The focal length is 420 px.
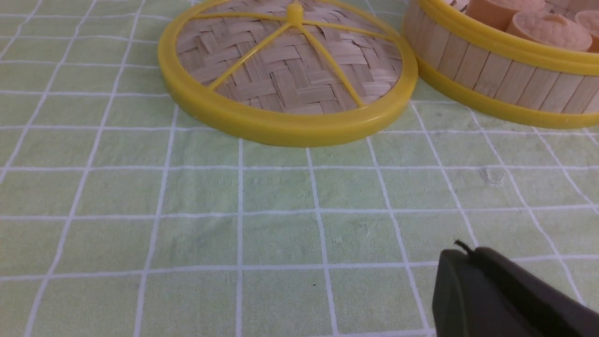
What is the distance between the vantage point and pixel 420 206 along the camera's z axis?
0.276 meters

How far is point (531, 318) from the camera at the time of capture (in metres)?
0.086

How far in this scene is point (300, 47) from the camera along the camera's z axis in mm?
333

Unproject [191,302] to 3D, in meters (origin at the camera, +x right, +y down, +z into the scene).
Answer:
(-0.055, 0.064, 0.213)

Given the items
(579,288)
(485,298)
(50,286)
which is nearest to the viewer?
(485,298)

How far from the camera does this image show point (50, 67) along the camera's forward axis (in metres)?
0.335

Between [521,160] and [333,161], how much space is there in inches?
5.68

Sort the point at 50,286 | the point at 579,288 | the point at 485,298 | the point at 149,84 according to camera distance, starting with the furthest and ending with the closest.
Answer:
the point at 149,84 > the point at 579,288 > the point at 50,286 > the point at 485,298

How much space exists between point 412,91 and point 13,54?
0.325m

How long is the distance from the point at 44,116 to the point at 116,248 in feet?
0.430

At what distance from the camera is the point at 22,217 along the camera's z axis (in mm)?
237

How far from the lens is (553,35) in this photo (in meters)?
0.317

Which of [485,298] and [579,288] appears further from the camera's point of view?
[579,288]

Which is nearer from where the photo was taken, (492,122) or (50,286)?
(50,286)

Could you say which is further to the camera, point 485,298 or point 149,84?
point 149,84

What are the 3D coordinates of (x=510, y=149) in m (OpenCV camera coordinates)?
(0.161, -0.019, 0.327)

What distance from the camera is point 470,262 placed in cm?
10.5

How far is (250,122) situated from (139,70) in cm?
12.0

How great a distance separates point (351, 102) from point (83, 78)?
0.208m

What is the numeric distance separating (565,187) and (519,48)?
0.350 feet

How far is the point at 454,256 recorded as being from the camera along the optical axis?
0.108m

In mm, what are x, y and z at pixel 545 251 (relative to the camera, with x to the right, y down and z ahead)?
(150, 48, 262)

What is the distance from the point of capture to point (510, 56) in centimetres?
32.0
